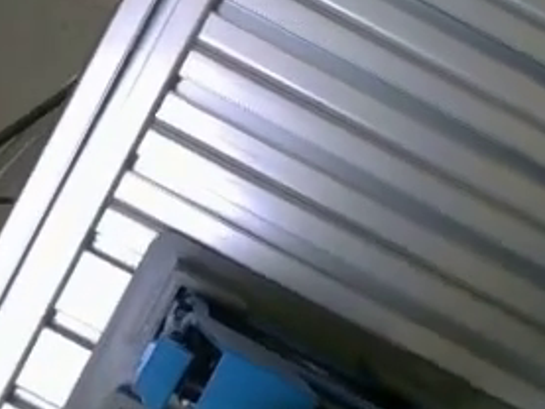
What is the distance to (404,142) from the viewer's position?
0.351 meters

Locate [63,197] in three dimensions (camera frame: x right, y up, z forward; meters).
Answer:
(-0.094, 0.003, 0.340)

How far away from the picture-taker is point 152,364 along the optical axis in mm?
183

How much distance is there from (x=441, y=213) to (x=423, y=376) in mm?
73

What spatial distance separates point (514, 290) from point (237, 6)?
0.177 metres

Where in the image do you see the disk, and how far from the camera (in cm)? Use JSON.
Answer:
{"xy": [219, 388], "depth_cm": 18.7}

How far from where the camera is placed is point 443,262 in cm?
35.3

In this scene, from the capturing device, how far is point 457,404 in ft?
1.158

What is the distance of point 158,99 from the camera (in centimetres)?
34.2

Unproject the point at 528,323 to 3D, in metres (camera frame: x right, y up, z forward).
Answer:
(0.113, -0.053, 0.357)

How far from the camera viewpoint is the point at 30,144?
1094mm

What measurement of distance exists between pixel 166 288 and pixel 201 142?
0.067 meters

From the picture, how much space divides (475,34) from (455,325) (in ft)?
0.426

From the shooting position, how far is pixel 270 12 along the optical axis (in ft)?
1.136

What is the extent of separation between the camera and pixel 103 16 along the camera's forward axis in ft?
3.781
